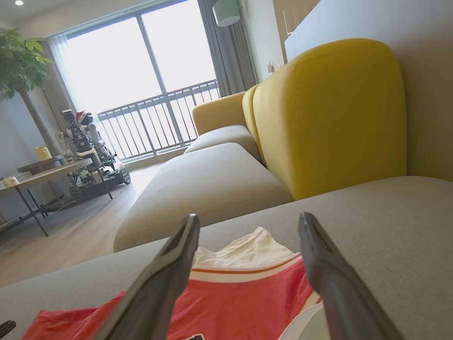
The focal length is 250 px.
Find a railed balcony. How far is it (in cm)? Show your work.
Position in the image: (159, 120)
Edge pixels: (155, 96), (170, 147)
Size in pixels = √((170 - 155)² + (147 - 96)²) = 53 px
Physical size ≈ 71.5 cm
Depth = focal length · physical size / size in pixels = 250 · 71.5 / 53 = 337.3 cm
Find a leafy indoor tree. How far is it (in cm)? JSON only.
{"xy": [9, 65], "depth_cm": 226.8}
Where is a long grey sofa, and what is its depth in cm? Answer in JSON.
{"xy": [424, 239], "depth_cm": 31.2}
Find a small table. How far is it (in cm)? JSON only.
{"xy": [46, 174], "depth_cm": 195.0}
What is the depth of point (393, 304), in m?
0.241
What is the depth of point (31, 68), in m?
2.366
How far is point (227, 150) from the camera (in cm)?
136.3
